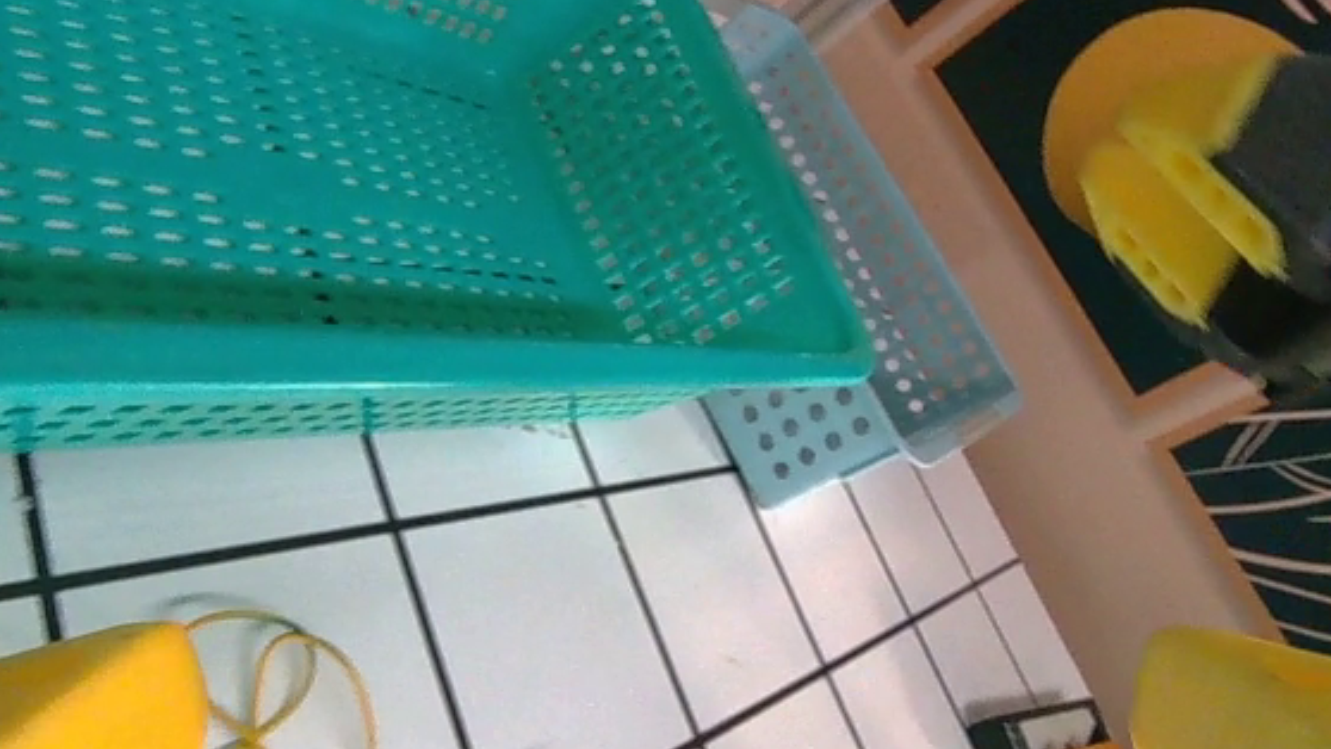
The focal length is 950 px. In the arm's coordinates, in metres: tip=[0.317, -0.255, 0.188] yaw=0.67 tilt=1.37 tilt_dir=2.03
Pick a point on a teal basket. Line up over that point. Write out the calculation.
Teal basket: at (318, 110)
Spot straight below the gripper: below the image
Offset right in the image ≈ -0.024 m
Offset up in the image ≈ 0.283 m
Image right, in the arm's axes = (cos(yaw), sin(yaw)) = (cos(0.67), sin(0.67)) = (0.784, 0.621)
Image up, in the arm's axes = (-sin(yaw), cos(yaw)) = (-0.621, 0.784)
Move = offset right × image right + offset up × image up = -0.024 × (0.784, 0.621) + 0.283 × (-0.621, 0.784) = (-0.195, 0.207) m
Goal = tip + move = (0.317, -0.255) + (-0.195, 0.207) = (0.122, -0.048) m
Length of the move = √((-0.195)² + 0.207²) = 0.284 m
Lined up before moving (within 0.02 m)? 0.284 ≥ 0.02, so no
